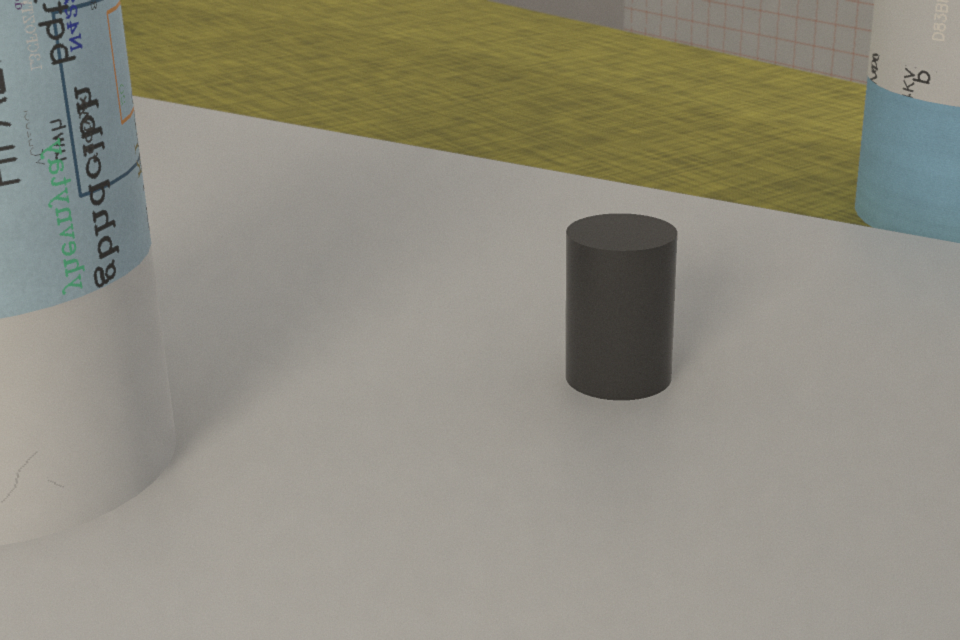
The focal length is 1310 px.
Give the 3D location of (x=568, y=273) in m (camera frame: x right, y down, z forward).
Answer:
(0.018, -0.009, 0.259)

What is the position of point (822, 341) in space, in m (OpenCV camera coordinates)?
(0.074, 0.005, 0.284)

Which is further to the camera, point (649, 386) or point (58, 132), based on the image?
point (649, 386)

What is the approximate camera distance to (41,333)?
20.8 centimetres

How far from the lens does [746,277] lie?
1.048 feet

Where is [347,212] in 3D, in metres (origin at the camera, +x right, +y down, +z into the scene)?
(-0.038, -0.030, 0.371)

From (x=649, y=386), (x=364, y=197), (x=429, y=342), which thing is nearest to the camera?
(x=649, y=386)

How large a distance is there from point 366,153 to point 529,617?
253 mm

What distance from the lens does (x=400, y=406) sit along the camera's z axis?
26.0 cm

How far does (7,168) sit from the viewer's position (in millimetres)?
196

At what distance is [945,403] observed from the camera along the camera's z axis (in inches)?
10.10

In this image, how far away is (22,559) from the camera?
0.700 ft

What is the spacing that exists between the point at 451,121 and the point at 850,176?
151 mm

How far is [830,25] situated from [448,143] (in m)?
1.353

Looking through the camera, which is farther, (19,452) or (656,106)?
(656,106)

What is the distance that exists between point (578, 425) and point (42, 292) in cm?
10.2

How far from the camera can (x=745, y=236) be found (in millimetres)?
346

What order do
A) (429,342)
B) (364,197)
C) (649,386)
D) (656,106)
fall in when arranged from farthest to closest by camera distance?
(656,106) > (364,197) > (429,342) > (649,386)

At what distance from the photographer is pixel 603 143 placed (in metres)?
0.460

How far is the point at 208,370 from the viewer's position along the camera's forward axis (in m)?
0.278

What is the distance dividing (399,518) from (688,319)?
0.102 m

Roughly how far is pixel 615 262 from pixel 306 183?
6.70 inches
